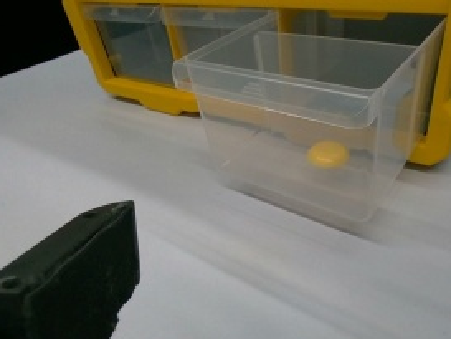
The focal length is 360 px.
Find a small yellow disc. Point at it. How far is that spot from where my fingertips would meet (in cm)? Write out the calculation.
Where the fingertips would meet: at (305, 206), depth: about 11.2 cm
Small yellow disc: at (327, 156), depth: about 18.5 cm
Forward = object depth - fingertip depth = 18.5 - 11.2 = 7.3 cm
Right of the fingertips: about 1.7 cm
Down from the fingertips: about -2.1 cm
Distance = sqrt(forward^2 + right^2 + down^2) = sqrt(7.3^2 + 1.7^2 + (-2.1)^2) = 7.8 cm
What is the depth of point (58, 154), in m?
0.338
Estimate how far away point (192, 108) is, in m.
0.362
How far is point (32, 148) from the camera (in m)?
0.354
